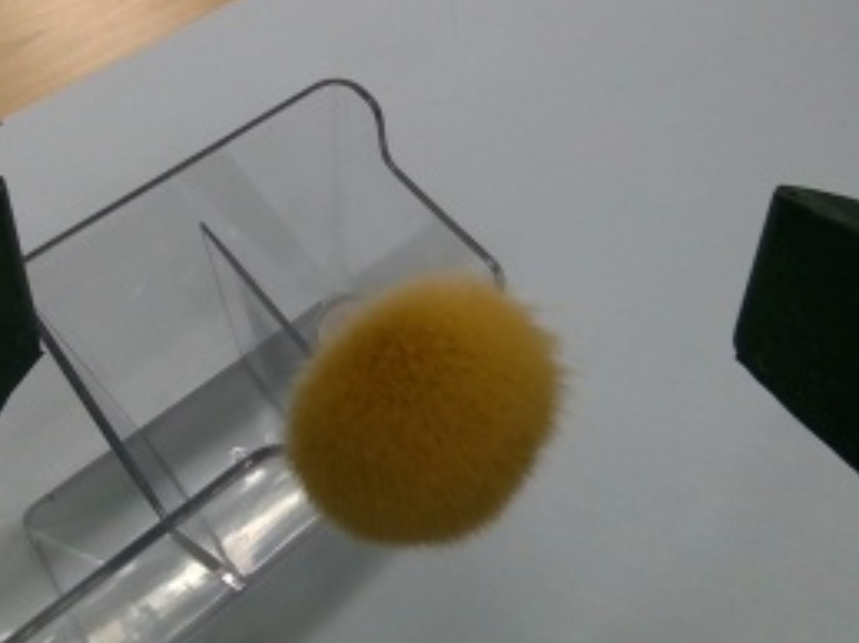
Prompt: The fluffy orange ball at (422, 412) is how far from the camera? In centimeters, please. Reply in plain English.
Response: The distance from the camera to the fluffy orange ball at (422, 412) is 7.3 cm.

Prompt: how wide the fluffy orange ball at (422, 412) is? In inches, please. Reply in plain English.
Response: The width of the fluffy orange ball at (422, 412) is 1.0 in.

